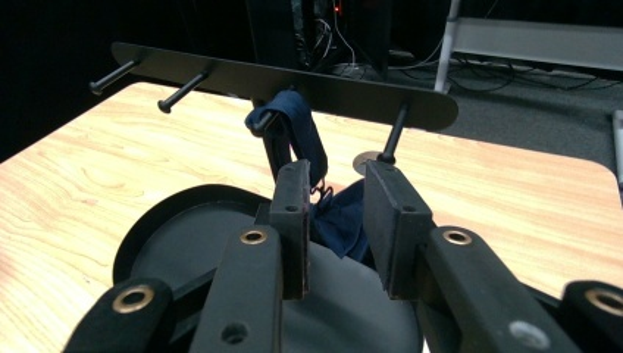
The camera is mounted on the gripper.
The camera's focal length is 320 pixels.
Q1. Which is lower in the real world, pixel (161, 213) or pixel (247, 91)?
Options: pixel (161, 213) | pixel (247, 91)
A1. pixel (161, 213)

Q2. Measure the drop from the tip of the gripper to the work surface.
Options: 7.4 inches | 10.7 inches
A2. 7.4 inches

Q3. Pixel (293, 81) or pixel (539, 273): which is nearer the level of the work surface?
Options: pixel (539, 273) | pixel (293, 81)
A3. pixel (539, 273)

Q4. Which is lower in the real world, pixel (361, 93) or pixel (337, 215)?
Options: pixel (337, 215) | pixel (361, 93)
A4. pixel (337, 215)

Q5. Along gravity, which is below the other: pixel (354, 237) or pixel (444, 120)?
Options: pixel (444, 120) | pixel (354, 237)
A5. pixel (354, 237)

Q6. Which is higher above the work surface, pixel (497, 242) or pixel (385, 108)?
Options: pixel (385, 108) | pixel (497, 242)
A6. pixel (385, 108)

